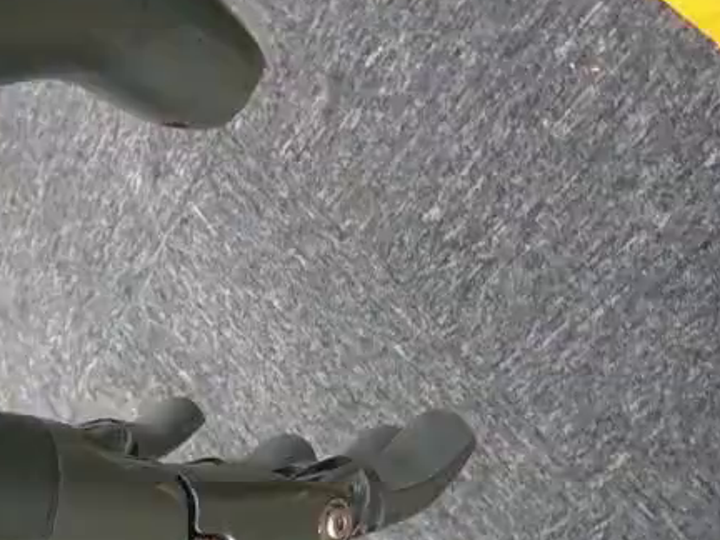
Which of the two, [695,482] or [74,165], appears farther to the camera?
[74,165]

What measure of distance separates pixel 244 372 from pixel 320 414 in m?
0.10

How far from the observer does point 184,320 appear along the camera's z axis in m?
0.77

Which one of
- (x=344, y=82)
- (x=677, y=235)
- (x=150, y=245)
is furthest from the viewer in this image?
(x=150, y=245)

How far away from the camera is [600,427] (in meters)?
0.56

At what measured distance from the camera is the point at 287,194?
673mm

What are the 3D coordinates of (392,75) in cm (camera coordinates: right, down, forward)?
(2.3, -15.5, 59.8)

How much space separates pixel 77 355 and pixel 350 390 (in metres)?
0.41

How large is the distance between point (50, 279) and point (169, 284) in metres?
0.21

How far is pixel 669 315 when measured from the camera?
1.708 ft

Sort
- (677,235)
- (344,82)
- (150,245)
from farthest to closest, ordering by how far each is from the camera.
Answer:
(150,245) → (344,82) → (677,235)

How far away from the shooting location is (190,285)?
75.7 cm

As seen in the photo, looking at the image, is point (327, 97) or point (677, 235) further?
point (327, 97)

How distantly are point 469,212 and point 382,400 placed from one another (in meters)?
0.19

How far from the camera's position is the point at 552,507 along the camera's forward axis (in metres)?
0.59

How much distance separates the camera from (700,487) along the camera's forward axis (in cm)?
52.8

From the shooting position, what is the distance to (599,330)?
0.55 metres

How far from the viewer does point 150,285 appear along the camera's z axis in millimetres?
790

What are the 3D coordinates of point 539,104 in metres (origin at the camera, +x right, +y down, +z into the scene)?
(0.125, -0.117, 0.543)

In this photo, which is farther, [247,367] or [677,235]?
[247,367]

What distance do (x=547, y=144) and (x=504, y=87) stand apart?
0.173 feet

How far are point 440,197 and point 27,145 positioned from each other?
0.55 meters

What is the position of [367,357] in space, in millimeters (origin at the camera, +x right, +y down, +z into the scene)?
(5, 80, 656)
